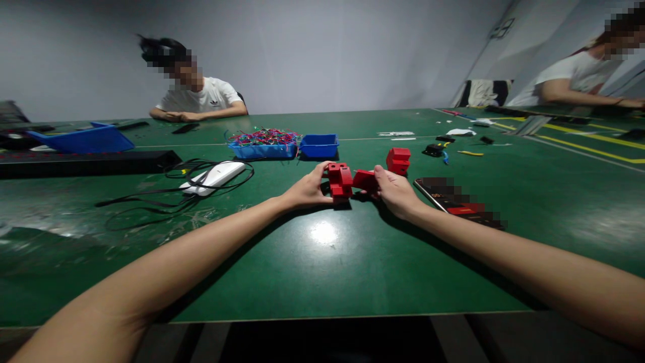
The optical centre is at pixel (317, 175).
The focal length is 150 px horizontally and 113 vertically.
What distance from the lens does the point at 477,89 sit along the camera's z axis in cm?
159.4

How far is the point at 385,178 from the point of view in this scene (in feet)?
0.91

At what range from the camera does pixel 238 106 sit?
112.0cm

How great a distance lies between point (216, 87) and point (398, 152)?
4.612ft

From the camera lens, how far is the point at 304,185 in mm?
294

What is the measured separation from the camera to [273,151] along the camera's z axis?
19.28 inches

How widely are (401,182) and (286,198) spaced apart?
206 mm

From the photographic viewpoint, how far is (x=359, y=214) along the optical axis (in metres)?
0.30

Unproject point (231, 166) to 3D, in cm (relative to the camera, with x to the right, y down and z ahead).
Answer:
(-23.5, -3.1, 42.1)

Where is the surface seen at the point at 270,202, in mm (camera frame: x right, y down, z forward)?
(-84, 64, 274)

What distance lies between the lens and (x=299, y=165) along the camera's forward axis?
466 millimetres

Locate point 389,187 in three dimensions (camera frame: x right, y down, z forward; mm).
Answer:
(121, 28, 262)

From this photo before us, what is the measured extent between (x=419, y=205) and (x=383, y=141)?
0.44 meters

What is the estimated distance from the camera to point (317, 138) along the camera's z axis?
0.53m

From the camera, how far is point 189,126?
897mm

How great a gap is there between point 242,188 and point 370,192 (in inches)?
11.62
